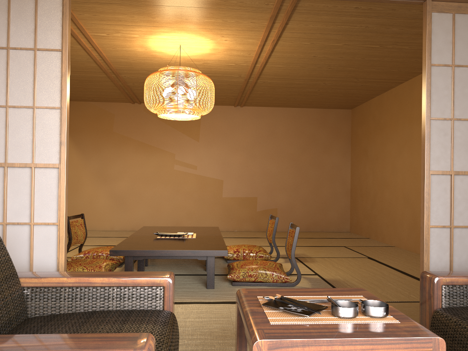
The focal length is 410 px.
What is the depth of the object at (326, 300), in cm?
145.8
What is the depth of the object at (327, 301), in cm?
144.5
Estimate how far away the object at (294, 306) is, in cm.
133.9
